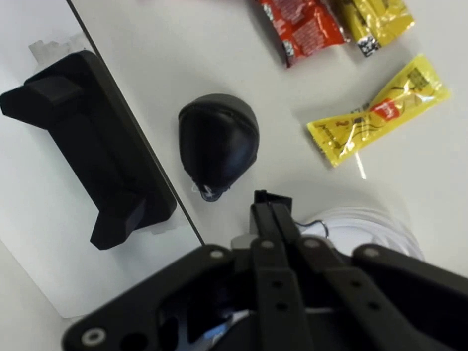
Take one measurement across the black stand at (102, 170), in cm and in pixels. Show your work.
True size: about 12.9 cm
Edge pixels: (42, 70), (138, 229)
Size in pixels = sqrt((138 - 42)^2 + (229 - 70)^2) = 186 px
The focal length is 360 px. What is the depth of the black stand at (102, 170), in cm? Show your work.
Distance = focal length * true size / size in pixels = 360 * 12.9 / 186 = 25.0 cm
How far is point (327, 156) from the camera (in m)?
0.243
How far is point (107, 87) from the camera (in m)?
0.251
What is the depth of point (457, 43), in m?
0.202
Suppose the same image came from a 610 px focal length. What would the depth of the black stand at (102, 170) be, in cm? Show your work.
Distance = focal length * true size / size in pixels = 610 * 12.9 / 186 = 42.3 cm
